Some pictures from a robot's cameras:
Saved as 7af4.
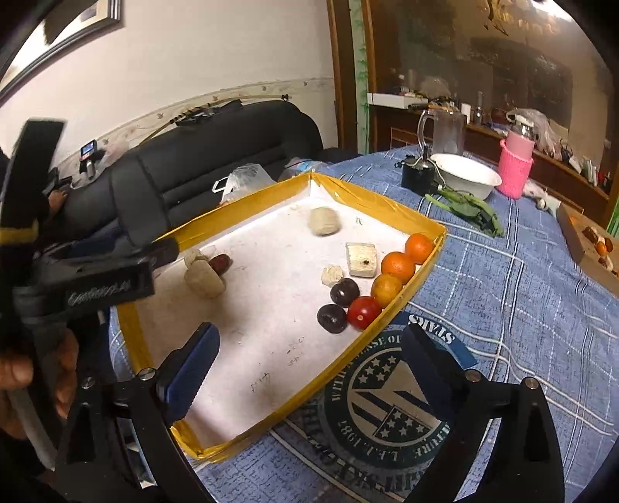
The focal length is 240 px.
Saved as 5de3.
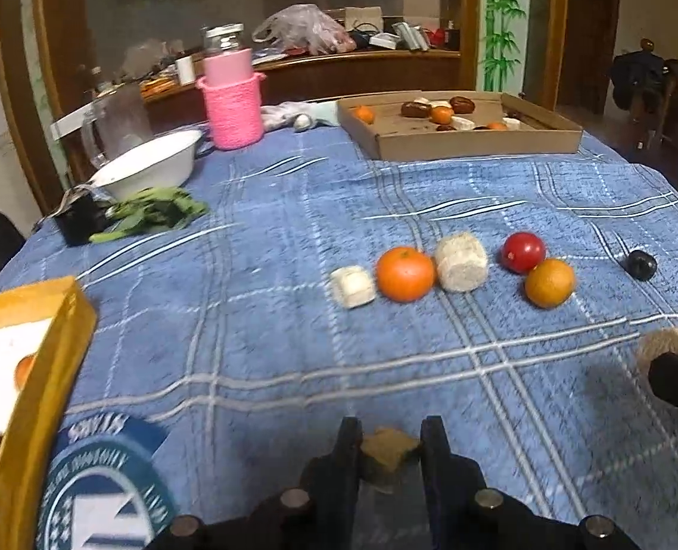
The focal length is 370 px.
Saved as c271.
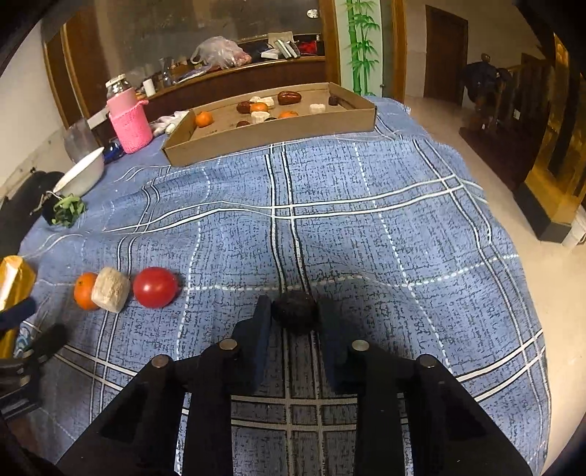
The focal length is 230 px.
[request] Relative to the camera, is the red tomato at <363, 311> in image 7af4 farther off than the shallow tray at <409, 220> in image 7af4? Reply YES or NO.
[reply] NO
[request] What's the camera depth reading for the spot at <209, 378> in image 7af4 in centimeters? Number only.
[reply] 16.8
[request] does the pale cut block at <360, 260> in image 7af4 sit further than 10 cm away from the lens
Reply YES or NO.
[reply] YES
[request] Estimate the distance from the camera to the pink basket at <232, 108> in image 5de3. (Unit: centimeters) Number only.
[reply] 45.8
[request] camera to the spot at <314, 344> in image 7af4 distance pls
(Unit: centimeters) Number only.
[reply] 19.1
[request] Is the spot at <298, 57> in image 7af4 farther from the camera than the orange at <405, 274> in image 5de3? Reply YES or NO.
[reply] YES
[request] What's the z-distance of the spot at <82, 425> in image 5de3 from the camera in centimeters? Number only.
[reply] 17.1
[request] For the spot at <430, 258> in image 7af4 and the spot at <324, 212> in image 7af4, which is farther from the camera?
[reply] spot at <324, 212> in image 7af4
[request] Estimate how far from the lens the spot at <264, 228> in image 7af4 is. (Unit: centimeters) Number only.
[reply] 31.5
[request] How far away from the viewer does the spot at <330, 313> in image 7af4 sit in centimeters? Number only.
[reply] 19.4
